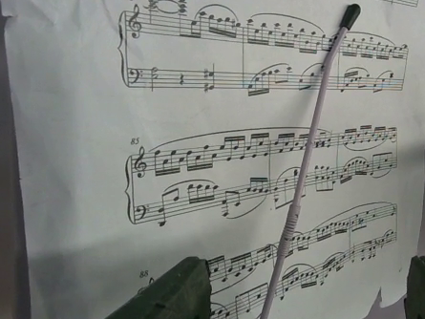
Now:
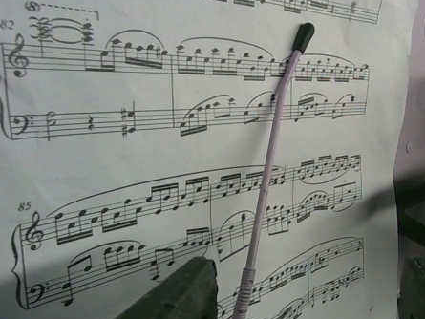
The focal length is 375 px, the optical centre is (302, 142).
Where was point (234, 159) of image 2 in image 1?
[290, 120]
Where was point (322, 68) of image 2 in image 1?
[365, 45]
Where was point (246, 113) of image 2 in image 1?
[301, 80]
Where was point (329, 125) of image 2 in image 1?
[370, 98]
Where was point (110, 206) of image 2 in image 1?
[193, 150]
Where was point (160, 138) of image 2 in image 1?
[233, 97]
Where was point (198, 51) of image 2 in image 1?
[264, 24]
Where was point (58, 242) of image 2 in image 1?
[156, 173]
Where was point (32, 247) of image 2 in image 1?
[139, 175]
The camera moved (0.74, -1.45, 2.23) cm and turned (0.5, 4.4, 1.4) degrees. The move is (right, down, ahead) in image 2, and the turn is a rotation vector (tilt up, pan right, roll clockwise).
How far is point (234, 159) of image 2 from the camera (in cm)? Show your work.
In image 1: (290, 120)
Lens distortion: small
Without the rotation = (290, 120) rotated by (-0.5, -4.4, -1.4) degrees = (261, 124)
Shift in y = 124 − 159 = -35 px
Pixels from centre = 124 − 142 = -18 px
Depth = (focal length × move down − pixels from centre × move ahead) / shift = (375 × (-1.45) − (-18) × 2.23) / (-35) = (-543.75 − (-40.14)) / (-35) = -503.61 / (-35) = 14.4 cm
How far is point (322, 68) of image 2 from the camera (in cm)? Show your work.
In image 1: (365, 45)
Lens distortion: small
Without the rotation = (365, 45) rotated by (-0.5, -4.4, -1.4) degrees = (333, 48)
Shift in y = 48 − 68 = -20 px
Pixels from centre = 48 − 142 = -94 px
Depth = (focal length × move down − pixels from centre × move ahead) / shift = (375 × (-1.45) − (-94) × 2.23) / (-20) = (-543.75 − (-209.62)) / (-20) = -334.13 / (-20) = 16.7 cm
